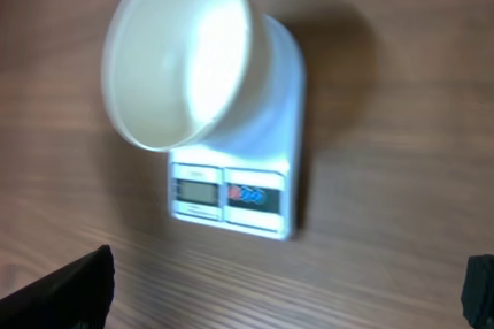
Q: Suppose the picture were reflected as in a mirror. Where would the gripper sit relative to the display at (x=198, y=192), left or right?
A: left
Q: If a tool sits on the right side of the display in the camera's view and pushes it sideways, will the display move away from the gripper?
A: yes
